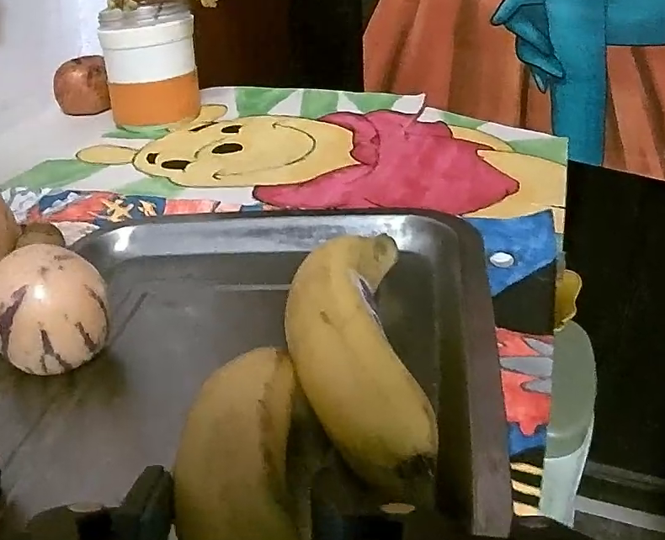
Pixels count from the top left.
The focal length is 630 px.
Query: What's the camera depth reading for the tray seen at (x=122, y=397) in m? Answer in JSON.
Result: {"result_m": 0.220}
Query: Which lies at a shorter distance from the camera: the spot at pixel (x=23, y=66) or the spot at pixel (x=93, y=520)? Answer in JSON.
Result: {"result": "spot at pixel (x=93, y=520)"}
Query: Distance of the spot at pixel (x=61, y=5) relative to the tray seen at (x=122, y=397) in m? Answer in JSON.
Result: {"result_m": 0.531}
